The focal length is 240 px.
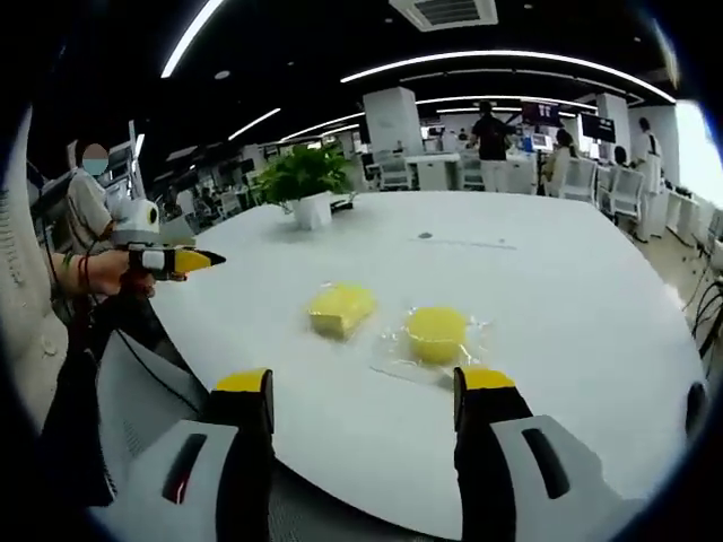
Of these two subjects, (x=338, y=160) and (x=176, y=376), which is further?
(x=338, y=160)

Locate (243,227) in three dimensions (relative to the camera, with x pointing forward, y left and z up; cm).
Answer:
(127.8, 71.0, 23.6)

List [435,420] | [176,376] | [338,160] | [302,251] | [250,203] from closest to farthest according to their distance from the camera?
[435,420] → [176,376] → [302,251] → [338,160] → [250,203]

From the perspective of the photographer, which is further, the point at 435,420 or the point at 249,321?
the point at 249,321

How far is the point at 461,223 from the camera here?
690 mm

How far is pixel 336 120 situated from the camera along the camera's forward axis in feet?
17.28

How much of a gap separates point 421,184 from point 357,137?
332.6 centimetres

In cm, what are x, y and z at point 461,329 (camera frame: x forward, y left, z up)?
(27.4, -12.3, -7.7)

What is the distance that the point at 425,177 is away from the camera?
3106mm

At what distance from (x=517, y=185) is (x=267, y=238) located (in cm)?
297.5

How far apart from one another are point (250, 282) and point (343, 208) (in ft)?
2.02

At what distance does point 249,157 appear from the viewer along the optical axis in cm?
542.3

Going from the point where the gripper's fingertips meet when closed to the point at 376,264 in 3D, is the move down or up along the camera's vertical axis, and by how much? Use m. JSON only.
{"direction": "up", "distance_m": 0.061}

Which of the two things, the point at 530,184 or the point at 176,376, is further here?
the point at 530,184

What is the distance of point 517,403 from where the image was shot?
6.3 cm

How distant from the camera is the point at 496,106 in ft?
14.19

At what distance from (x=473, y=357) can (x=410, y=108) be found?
19.975 ft

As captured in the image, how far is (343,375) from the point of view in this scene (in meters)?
0.29

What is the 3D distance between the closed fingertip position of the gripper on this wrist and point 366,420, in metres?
0.15

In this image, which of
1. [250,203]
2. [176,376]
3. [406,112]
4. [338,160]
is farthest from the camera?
[250,203]

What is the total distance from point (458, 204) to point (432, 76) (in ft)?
17.33

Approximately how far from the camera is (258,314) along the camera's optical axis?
1.493 feet

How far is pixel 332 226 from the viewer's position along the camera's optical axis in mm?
887

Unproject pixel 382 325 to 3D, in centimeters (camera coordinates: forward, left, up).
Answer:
(36.9, -3.0, -9.2)

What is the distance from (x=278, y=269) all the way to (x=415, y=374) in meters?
0.49

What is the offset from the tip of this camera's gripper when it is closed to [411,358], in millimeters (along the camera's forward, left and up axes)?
(170, -53, -66)

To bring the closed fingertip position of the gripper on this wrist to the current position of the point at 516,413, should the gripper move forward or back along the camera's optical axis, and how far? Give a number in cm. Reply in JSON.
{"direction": "back", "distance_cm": 7.0}
